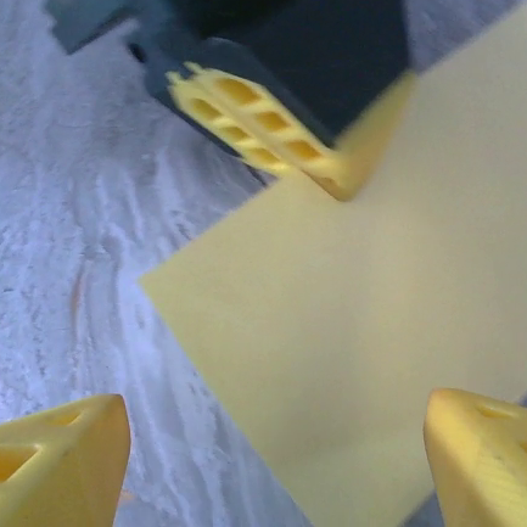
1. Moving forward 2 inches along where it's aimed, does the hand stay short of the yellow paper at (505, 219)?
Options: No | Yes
Yes
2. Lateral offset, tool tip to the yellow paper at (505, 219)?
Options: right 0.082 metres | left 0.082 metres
right 0.082 metres
